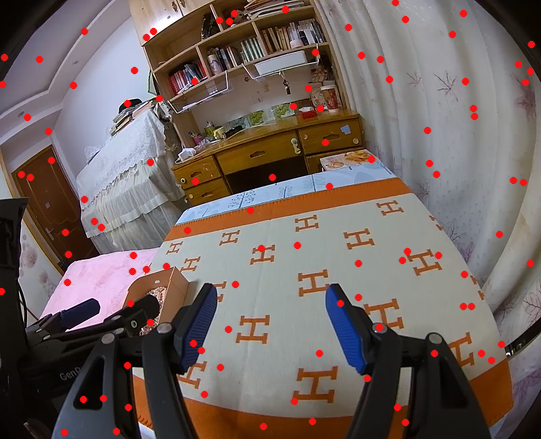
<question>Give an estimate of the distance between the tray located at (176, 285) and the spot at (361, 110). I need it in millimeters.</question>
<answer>1120 mm</answer>
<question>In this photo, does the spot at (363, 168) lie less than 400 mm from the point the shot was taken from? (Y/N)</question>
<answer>N</answer>
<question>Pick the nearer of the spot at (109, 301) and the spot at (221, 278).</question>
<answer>The spot at (221, 278)</answer>
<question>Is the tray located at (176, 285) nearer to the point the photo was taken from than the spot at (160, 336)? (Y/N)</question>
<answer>N</answer>
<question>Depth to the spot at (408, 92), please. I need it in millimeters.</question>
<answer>370 mm</answer>
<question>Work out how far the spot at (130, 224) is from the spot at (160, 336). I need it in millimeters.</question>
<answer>1769 mm</answer>
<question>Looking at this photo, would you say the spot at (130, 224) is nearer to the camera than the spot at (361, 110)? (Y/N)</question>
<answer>N</answer>
